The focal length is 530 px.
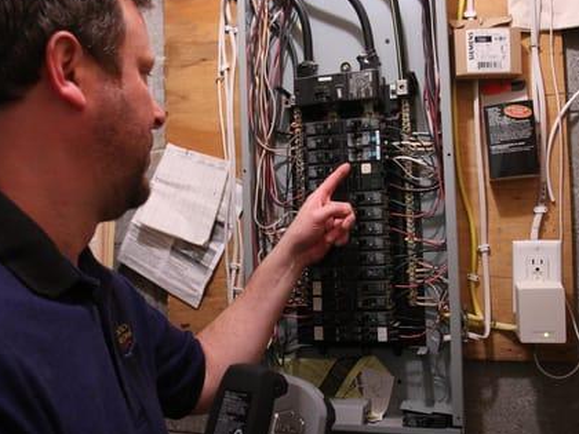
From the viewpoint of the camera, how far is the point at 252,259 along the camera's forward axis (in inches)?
50.2

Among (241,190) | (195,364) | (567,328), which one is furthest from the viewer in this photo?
(241,190)

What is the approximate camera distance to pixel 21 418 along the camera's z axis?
529 mm

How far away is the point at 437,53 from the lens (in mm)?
1184

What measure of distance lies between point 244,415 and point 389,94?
78cm

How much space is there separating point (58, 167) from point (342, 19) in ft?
2.98

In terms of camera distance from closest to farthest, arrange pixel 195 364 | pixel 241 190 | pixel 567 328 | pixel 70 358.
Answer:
1. pixel 70 358
2. pixel 195 364
3. pixel 567 328
4. pixel 241 190

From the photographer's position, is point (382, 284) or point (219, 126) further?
point (219, 126)

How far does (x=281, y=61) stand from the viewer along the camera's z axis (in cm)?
141

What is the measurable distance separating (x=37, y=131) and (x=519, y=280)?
1001 mm

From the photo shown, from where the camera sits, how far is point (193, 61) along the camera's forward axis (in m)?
1.56

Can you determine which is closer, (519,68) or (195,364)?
(195,364)

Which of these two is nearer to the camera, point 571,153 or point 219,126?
point 571,153

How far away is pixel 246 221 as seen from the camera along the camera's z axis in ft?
4.20

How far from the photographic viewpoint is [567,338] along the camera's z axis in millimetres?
1183

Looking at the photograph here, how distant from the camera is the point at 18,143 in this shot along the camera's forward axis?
26.6 inches

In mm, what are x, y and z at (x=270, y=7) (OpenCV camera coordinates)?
(-48, -541, 1396)

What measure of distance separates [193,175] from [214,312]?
0.39 meters

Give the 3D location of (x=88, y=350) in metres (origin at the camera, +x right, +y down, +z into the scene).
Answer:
(-0.25, 0.17, 0.66)

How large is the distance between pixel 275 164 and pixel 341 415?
634mm

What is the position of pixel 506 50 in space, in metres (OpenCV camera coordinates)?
(0.49, -0.37, 1.20)

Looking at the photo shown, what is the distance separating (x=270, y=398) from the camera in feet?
2.85

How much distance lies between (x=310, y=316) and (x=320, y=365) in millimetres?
154
